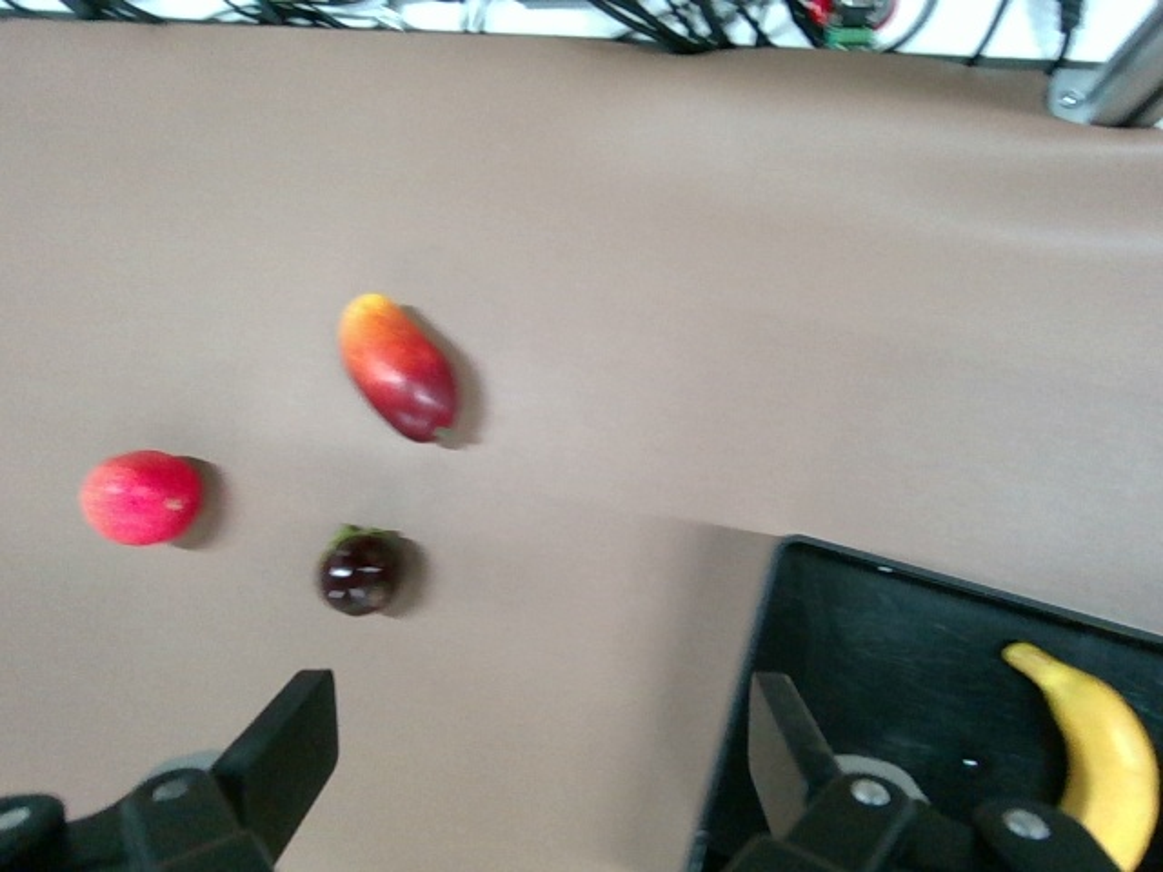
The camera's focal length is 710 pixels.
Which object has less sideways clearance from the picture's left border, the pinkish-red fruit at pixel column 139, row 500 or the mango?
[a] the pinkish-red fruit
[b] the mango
a
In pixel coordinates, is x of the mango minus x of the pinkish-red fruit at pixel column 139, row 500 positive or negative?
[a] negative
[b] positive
b
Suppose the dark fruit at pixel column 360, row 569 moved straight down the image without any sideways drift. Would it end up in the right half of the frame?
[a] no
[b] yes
a
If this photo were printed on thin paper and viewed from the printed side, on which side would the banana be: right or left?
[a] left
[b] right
b
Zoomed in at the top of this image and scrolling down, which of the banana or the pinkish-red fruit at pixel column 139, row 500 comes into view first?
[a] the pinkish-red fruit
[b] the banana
a
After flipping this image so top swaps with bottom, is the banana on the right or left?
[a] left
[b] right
b
